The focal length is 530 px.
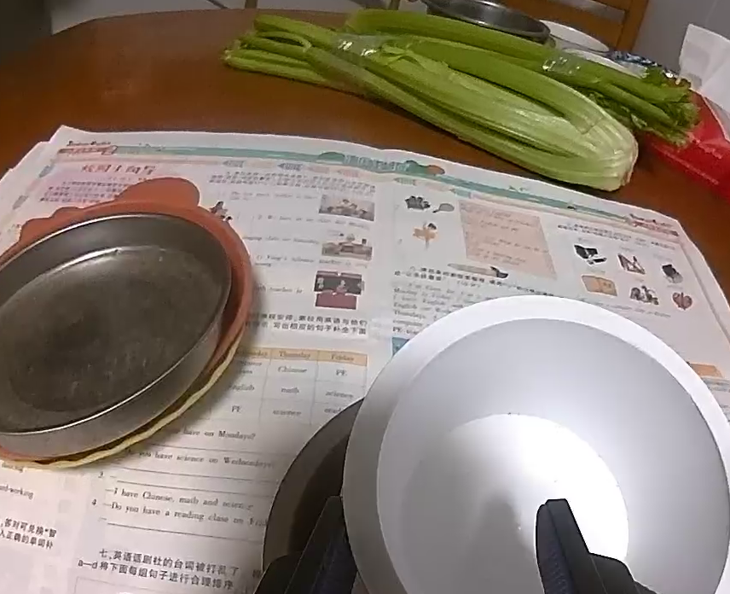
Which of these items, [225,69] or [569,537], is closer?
[569,537]

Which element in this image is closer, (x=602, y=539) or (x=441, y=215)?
(x=602, y=539)

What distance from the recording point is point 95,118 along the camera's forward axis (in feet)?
1.31

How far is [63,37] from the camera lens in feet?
1.85

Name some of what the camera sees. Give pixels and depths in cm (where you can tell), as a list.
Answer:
- round wooden table (141, 74): 47.0 cm
- metal pan (90, 329): 21.6 cm
- orange plate (238, 296): 22.4 cm
- red tissue pack (711, 158): 45.3 cm
- small metal bowl (485, 14)
- white bowl (550, 439): 15.6 cm

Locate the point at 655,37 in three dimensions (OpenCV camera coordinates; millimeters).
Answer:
(706, -710, 1101)

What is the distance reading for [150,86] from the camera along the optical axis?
45.0cm

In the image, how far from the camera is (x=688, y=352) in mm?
289

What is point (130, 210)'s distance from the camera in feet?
0.83

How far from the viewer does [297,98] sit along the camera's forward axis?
1.480 feet

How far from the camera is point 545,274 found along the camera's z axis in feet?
1.05

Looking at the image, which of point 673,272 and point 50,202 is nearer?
point 50,202

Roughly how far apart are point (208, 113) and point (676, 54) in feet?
3.80

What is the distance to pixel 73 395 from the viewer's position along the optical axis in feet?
0.61

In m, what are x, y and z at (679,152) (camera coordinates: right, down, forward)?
(0.324, -0.167, 0.475)

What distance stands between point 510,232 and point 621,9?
1199 mm

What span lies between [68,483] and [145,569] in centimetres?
5.2

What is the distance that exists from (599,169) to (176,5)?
4.191ft
